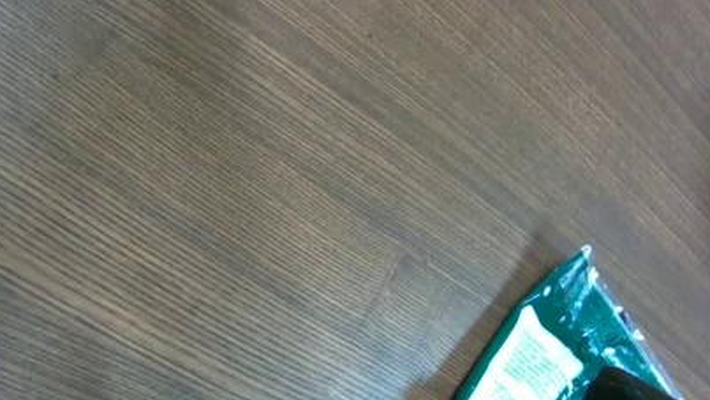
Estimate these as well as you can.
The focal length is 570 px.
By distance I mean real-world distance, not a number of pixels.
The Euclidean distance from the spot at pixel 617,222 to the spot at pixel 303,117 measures 0.214 m.
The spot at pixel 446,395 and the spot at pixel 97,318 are 0.178 m apart.
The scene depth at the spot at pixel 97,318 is 0.212 m.
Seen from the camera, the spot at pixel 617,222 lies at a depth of 0.362 m.
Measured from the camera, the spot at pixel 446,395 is 0.298 m away.
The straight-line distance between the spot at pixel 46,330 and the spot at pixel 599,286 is 0.287 m.
